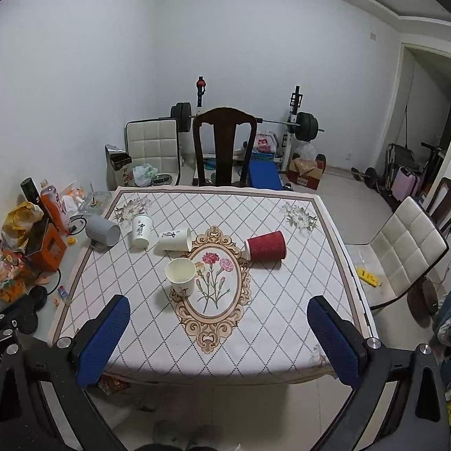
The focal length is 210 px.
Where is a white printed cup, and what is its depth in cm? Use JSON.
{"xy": [175, 239], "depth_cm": 61.0}
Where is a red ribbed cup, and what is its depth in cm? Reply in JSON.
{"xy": [265, 246], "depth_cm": 59.0}
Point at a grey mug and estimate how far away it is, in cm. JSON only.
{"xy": [102, 230], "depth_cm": 60.6}
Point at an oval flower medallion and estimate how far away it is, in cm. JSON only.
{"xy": [215, 288], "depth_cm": 56.7}
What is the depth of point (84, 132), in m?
0.89
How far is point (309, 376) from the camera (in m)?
0.43
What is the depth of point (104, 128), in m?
1.08
